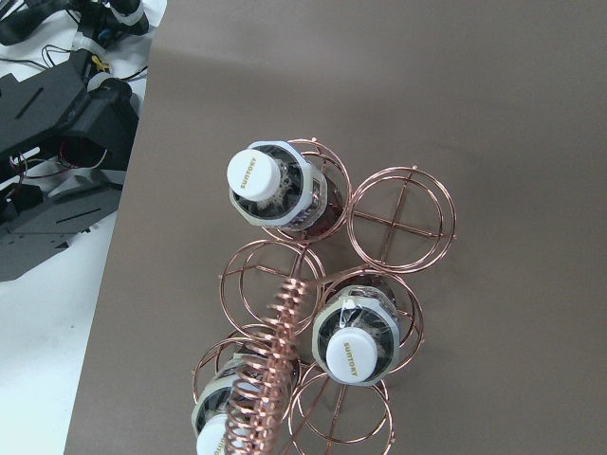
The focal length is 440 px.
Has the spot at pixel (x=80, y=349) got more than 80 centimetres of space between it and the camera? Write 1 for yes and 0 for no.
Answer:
0
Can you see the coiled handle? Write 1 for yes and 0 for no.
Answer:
1
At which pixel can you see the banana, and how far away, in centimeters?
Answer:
No banana in view, so I can't say.
